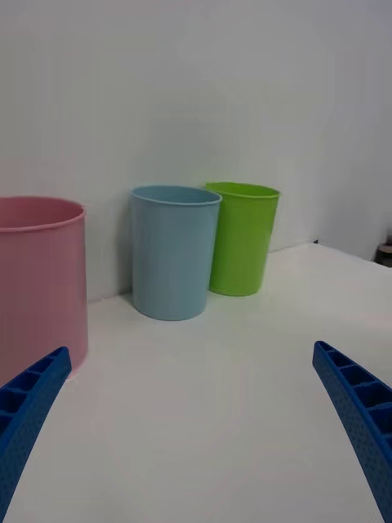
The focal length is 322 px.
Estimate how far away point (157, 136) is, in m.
0.594
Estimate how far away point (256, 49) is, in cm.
65.9
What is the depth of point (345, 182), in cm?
108.4
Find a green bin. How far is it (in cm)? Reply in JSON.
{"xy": [241, 237], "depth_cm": 64.8}
